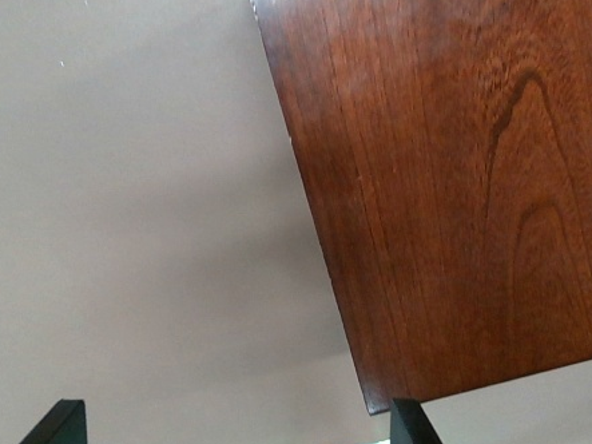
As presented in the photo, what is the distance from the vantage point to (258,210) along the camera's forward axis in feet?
1.881

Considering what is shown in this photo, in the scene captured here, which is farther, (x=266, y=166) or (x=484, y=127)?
(x=266, y=166)

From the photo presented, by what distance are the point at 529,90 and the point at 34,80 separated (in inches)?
17.96

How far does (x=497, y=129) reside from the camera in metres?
0.345

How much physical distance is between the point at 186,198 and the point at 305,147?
0.257 m

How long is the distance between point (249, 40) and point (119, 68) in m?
0.134

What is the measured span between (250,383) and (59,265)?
27.0cm

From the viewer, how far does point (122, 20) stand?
50.2cm

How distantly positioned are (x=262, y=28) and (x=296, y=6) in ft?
0.079

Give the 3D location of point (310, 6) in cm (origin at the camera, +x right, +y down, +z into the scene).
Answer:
(0.9, -13.1, 31.4)

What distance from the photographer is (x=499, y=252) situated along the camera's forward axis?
1.231 ft

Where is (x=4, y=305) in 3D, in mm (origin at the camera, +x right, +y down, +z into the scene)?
(-343, 98, 591)

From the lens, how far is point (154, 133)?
0.539 m

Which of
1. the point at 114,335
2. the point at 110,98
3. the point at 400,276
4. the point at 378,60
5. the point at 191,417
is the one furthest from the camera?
the point at 191,417

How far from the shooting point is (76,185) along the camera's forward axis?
55.1 cm

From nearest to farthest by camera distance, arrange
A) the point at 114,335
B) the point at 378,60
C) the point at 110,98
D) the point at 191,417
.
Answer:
the point at 378,60, the point at 110,98, the point at 114,335, the point at 191,417

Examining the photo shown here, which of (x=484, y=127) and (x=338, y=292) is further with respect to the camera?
(x=338, y=292)

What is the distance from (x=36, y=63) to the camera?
50.9 cm

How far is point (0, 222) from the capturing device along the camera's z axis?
55.9 cm

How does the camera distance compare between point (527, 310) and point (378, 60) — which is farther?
point (527, 310)

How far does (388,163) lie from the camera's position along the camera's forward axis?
1.143ft

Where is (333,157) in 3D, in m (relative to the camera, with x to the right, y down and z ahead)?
(0.024, -0.043, 0.344)

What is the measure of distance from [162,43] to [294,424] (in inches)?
19.20
